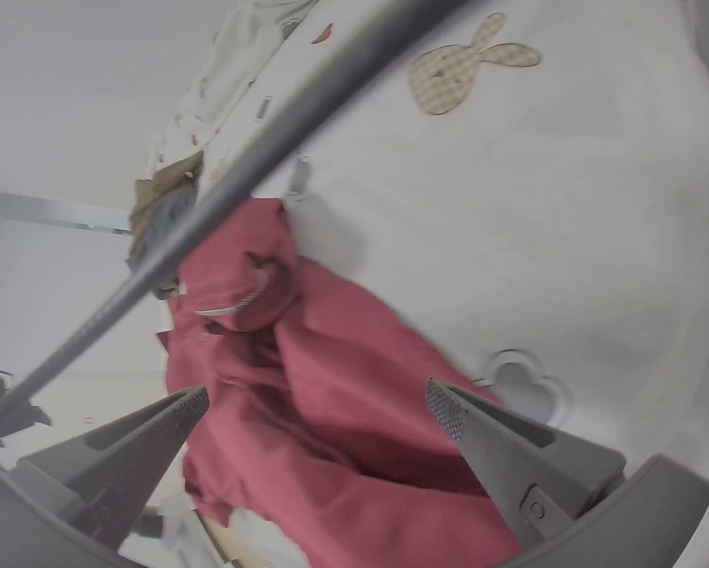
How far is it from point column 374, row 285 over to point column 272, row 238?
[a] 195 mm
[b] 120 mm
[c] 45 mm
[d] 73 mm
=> [d] 73 mm
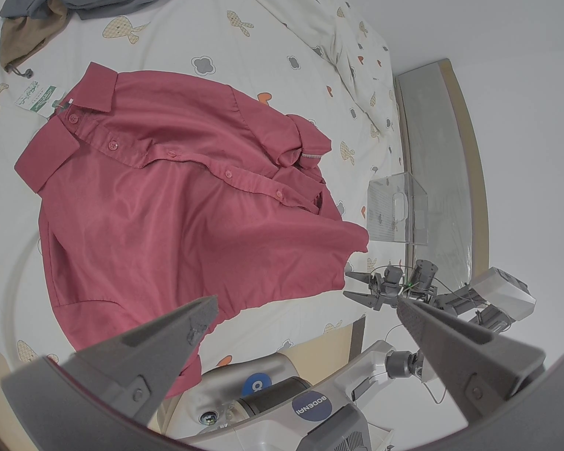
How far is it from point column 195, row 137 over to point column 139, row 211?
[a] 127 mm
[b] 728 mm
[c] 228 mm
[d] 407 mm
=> [a] 127 mm
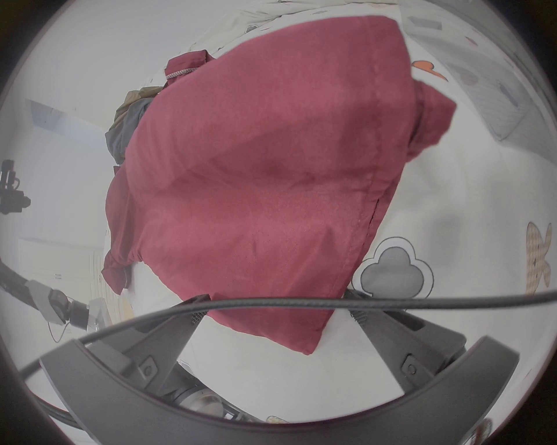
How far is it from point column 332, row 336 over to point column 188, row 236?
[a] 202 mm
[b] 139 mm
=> [b] 139 mm
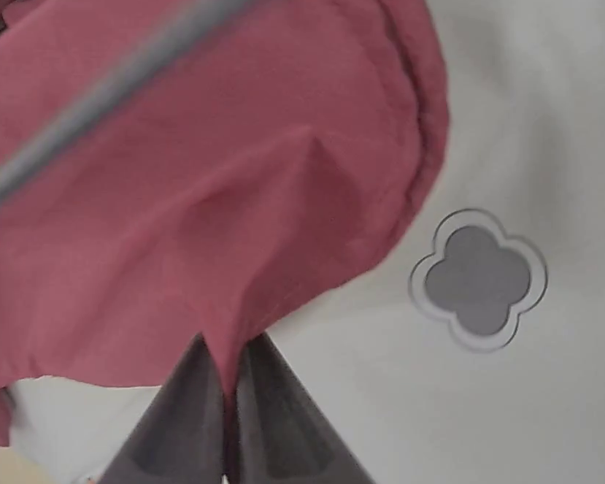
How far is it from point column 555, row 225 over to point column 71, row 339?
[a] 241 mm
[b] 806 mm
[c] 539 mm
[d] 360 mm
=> [a] 241 mm
